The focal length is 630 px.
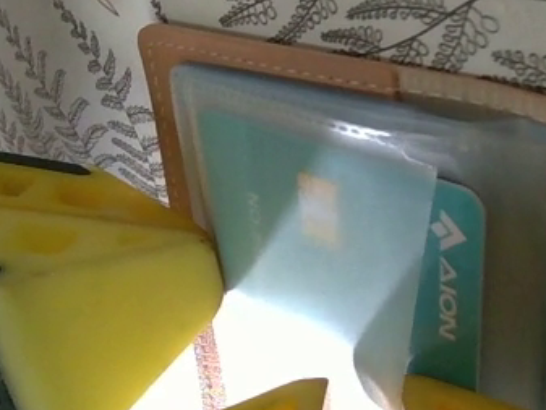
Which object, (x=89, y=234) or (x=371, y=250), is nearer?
(x=371, y=250)

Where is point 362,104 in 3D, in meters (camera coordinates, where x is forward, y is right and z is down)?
(0.082, 0.012, -0.013)

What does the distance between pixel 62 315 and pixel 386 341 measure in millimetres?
48

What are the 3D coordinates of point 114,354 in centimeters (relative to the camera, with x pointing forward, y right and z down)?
(10.6, -2.5, 2.3)

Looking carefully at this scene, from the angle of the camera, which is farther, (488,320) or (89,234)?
(89,234)

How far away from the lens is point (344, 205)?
0.287 feet

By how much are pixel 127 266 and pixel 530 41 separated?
7.0 centimetres

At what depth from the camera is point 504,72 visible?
7.2 cm

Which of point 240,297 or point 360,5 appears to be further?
point 240,297

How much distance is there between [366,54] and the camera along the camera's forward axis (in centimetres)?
8.7

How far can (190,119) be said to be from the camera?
4.37 inches

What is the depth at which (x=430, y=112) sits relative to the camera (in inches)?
3.07

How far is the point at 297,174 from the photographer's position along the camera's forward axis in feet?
0.30

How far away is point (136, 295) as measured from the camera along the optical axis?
0.351ft

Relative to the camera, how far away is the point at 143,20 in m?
0.12

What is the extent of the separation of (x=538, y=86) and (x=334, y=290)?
44 mm

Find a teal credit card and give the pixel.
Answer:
(456, 263)

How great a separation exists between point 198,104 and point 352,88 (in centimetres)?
3.1
